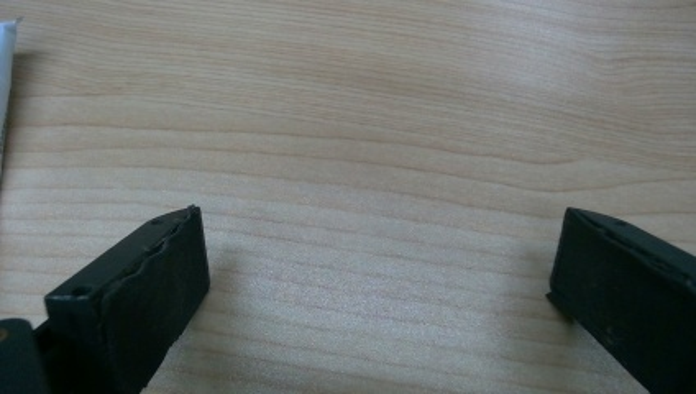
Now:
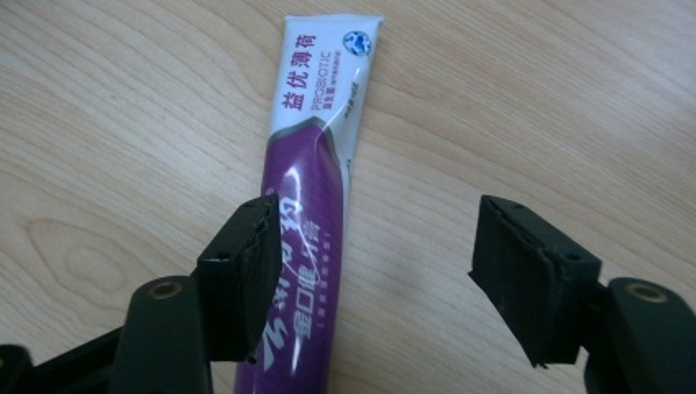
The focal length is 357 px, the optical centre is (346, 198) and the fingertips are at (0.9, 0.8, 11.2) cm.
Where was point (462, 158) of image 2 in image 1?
[160, 142]
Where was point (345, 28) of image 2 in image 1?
out of view
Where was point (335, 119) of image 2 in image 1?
out of view
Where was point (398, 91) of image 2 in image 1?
[69, 97]
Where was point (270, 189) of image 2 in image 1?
out of view
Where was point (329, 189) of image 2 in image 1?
out of view
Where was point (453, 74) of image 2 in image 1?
[144, 57]
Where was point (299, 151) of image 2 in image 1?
out of view
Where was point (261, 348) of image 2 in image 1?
out of view
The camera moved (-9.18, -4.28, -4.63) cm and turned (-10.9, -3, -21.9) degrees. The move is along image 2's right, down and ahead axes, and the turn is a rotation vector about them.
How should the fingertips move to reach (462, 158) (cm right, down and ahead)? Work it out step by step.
In image 1: (160, 142)
Lens distortion: small
With the camera's turn undone = (160, 142) rotated by (10.9, 3, 21.9) degrees = (220, 7)
Shift in x = 220 - 462 = -242 px
Pixels from centre = 220 - 346 = -126 px
Depth = (focal length * move right - pixels from centre * move ahead) / shift = (357 * (-9.18) - (-126) * (-4.63)) / (-242) = (-3277.26 - 583.38) / (-242) = -3860.64 / (-242) = 16.0 cm
Right of the camera = (x - centre x) * depth / focal length = (462 - 346) * 16.0 / 357 = 5.2 cm
Down from the camera = (y - centre y) * depth / focal length = (158 - 198) * 16.0 / 357 = -1.8 cm
From the fingertips = (right, down, depth) - fingertips = (5.2, -1.8, 16.0) - (0.9, 0.8, 11.2) = (4.3, -2.6, 4.8) cm
Would closing now pinch that exact spot? no
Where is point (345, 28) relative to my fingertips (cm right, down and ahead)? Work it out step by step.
In image 1: out of view, so can't triangulate
Estimated depth ~ 15.4 cm
Right of the camera = (x - centre x) * depth / focal length = (345 - 346) * 15.4 / 357 = 0.0 cm
Down from the camera = (y - centre y) * depth / focal length = (28 - 198) * 15.4 / 357 = -7.3 cm
From the fingertips = (right, down, depth) - fingertips = (0.0, -7.3, 15.4) - (0.9, 0.8, 11.2) = (-0.9, -8.1, 4.2) cm
Would closing now pinch that exact spot? no
